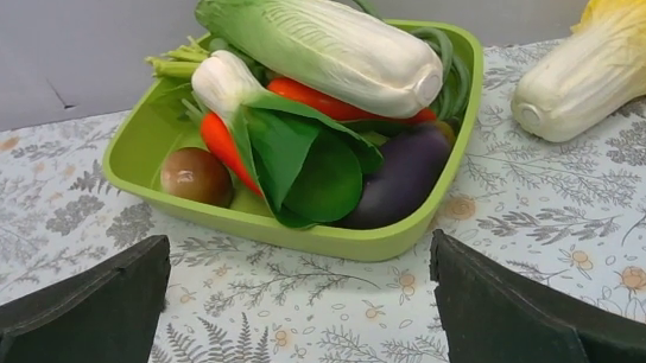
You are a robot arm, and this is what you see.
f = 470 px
[request] How far must the fingertips go to be at the yellow-white cabbage? I need it in m.
[reply] The yellow-white cabbage sits 0.399 meters from the gripper's fingertips.
